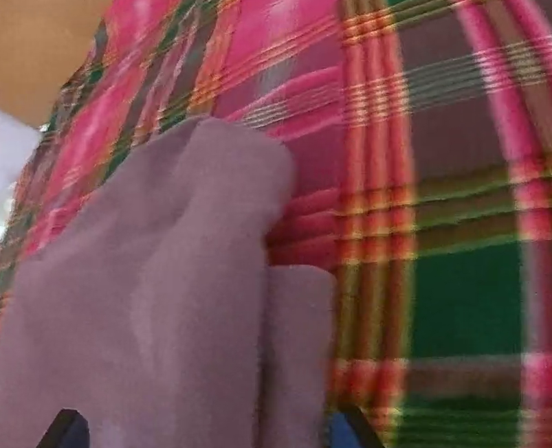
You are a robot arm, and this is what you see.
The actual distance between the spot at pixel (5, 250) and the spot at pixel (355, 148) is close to 51 cm.
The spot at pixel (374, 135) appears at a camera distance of 18 cm.
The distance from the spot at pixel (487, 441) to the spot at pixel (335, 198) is 11 cm.
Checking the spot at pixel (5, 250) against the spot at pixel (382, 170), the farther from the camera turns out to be the spot at pixel (5, 250).
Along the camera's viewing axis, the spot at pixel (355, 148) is 18 cm out.
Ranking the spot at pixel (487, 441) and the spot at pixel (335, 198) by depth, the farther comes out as the spot at pixel (335, 198).
